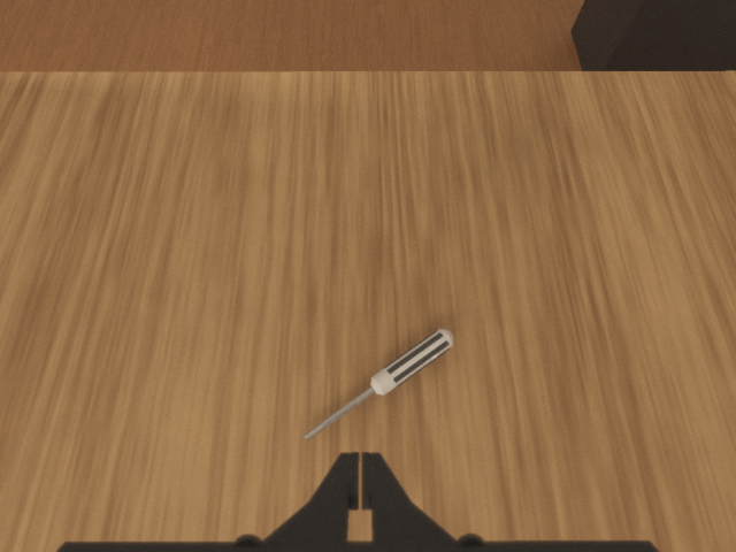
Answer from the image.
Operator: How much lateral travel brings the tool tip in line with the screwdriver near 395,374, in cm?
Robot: I'd say 1.7cm right.
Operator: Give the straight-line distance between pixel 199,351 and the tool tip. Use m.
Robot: About 0.145m straight-line.
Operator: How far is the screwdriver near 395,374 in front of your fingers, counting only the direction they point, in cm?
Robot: Roughly 10.0cm.
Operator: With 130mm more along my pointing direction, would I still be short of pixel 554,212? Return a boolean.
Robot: True
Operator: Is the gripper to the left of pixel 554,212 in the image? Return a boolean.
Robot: True
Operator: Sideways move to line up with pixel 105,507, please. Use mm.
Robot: Around 116mm left.
